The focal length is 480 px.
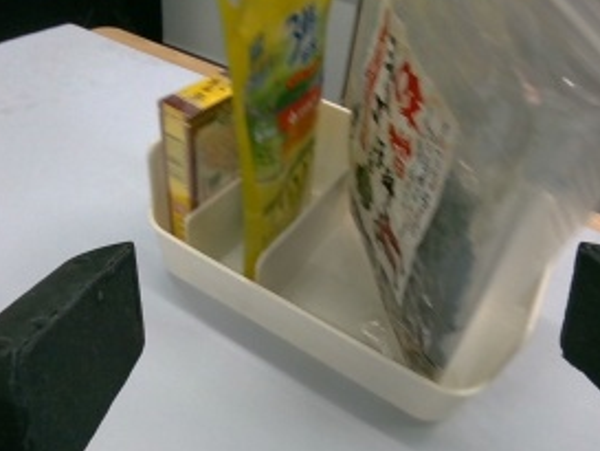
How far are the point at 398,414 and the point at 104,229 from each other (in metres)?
0.244

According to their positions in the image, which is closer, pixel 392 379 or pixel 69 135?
pixel 392 379

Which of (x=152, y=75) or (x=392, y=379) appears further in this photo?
(x=152, y=75)

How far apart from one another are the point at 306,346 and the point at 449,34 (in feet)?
0.610

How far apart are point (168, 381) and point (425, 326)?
15.0 cm

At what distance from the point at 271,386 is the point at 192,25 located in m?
1.658

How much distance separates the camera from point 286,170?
0.917 ft

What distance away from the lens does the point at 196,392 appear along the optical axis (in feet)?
0.894

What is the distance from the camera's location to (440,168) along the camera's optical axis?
19.7 cm

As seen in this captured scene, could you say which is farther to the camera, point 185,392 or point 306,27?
point 185,392

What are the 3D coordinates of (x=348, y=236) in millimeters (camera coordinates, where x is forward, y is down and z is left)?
(377, 9, -38)

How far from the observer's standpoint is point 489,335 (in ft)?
0.917

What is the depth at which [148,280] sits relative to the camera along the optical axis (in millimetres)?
328

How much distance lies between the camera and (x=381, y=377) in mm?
258

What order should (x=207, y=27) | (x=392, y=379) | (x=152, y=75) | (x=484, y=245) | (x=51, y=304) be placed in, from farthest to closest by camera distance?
(x=207, y=27), (x=152, y=75), (x=392, y=379), (x=484, y=245), (x=51, y=304)

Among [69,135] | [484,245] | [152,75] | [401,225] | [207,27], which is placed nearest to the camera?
[484,245]

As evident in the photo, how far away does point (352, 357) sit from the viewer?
26.0 centimetres

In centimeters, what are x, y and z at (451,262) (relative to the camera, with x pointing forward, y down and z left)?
(20.3, 1.6, -6.5)

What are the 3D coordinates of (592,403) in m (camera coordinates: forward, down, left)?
(0.294, 0.113, -0.185)

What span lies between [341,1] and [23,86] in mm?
1139

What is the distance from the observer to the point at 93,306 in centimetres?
7.6

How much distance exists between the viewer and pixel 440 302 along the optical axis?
0.216 m

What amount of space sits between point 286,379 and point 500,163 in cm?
18.0
